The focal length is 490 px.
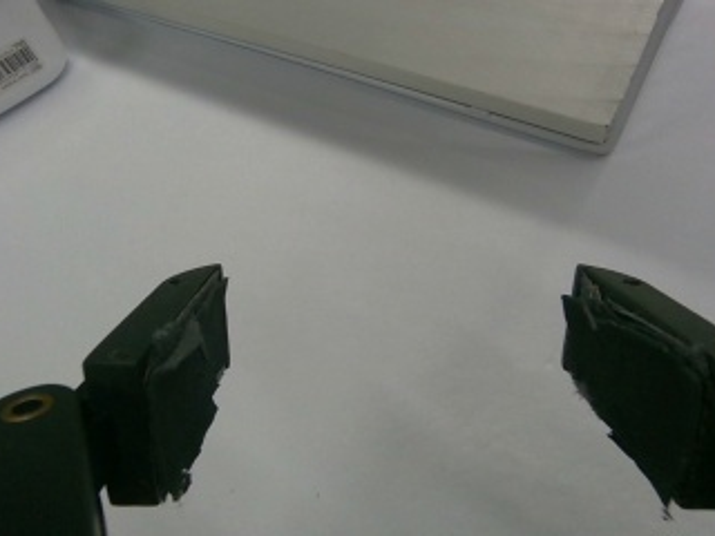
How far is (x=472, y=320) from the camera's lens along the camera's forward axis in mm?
180

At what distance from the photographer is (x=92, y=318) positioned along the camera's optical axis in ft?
0.65

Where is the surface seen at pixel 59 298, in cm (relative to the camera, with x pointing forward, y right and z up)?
(20.5, -12.7, -1.3)

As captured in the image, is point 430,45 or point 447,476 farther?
point 430,45

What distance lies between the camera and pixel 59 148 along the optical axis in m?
0.26

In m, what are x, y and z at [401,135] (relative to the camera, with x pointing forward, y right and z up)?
(0.232, 0.021, 0.064)

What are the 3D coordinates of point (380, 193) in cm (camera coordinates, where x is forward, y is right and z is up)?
(21.6, 1.0, 3.3)

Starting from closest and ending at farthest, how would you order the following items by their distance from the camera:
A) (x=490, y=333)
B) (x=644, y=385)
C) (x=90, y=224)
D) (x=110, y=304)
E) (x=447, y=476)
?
1. (x=644, y=385)
2. (x=447, y=476)
3. (x=490, y=333)
4. (x=110, y=304)
5. (x=90, y=224)

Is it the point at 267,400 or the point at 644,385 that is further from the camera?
the point at 267,400

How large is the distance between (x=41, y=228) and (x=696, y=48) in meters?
0.33

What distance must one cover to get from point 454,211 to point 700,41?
16.3 cm

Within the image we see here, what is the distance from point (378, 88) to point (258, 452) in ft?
0.60

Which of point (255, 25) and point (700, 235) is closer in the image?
point (700, 235)

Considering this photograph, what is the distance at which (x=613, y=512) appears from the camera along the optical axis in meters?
0.14

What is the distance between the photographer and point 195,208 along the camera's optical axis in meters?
0.22

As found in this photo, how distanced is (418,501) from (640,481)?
0.07 meters

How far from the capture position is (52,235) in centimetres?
22.3

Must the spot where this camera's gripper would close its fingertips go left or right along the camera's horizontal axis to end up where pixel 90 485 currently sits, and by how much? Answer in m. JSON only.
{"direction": "left", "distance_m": 0.037}

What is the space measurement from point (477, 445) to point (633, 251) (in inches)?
3.84

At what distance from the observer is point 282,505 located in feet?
0.51

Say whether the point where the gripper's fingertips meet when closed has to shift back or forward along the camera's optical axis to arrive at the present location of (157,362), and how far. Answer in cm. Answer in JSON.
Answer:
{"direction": "back", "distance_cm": 4.3}

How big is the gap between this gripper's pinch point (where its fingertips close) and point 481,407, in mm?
73

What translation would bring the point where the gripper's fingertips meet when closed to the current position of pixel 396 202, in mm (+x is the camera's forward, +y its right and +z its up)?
(100, 9, 35)

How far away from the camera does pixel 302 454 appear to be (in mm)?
162

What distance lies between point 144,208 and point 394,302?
12.7 cm

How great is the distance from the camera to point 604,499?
0.14 metres

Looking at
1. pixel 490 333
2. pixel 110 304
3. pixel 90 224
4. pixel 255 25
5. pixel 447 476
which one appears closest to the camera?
pixel 447 476
